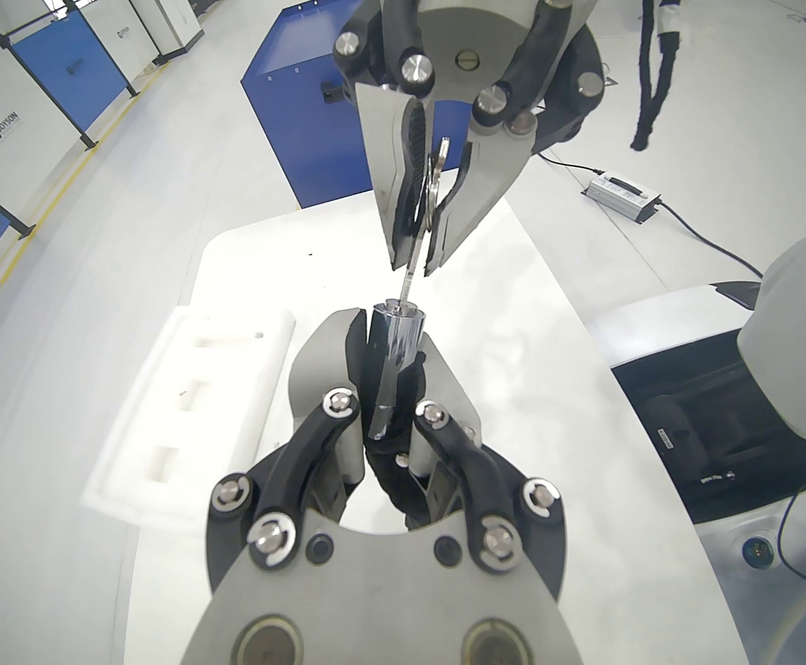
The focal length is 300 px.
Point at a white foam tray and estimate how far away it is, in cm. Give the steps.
Location: (191, 419)
Edge pixels: (146, 526), (240, 317)
Apparent size = sqrt((240 - 146)^2 + (526 - 317)^2) = 229 px
Real size: about 28.1 cm
Depth = focal length * real size / apparent size = 300 * 28.1 / 229 = 36.8 cm
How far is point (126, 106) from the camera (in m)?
3.580
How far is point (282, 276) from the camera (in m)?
0.534
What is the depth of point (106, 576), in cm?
89.0
